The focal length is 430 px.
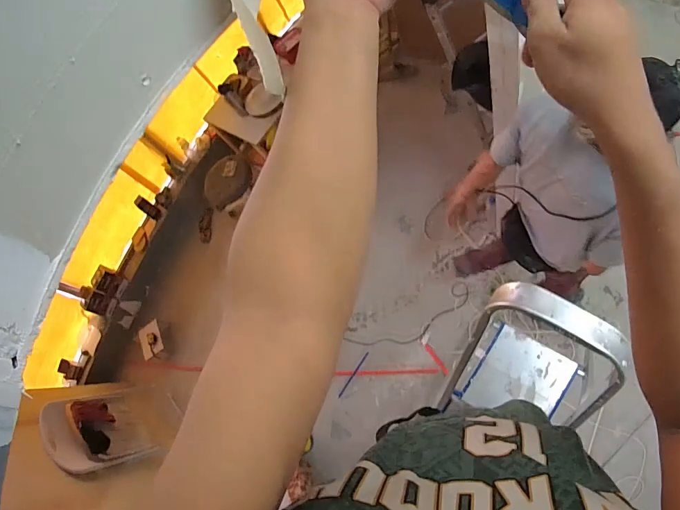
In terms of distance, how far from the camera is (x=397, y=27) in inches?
120.64

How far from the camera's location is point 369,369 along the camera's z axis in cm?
249.9

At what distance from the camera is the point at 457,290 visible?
2.449 m

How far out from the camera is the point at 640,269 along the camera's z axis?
23.0 cm

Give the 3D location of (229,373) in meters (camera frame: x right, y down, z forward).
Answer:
(-0.070, 0.071, 0.252)

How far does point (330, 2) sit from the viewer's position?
11.64 inches

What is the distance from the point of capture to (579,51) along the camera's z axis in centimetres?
19.6

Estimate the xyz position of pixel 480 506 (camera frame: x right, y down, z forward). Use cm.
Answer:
(9.3, 17.9, 25.2)

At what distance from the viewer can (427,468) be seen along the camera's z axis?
30.3 cm

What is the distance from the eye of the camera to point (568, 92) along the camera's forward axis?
0.208 meters

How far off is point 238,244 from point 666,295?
295 mm

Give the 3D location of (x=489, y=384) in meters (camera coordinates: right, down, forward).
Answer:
(0.390, 0.346, 1.049)

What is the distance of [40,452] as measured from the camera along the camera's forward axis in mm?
2032
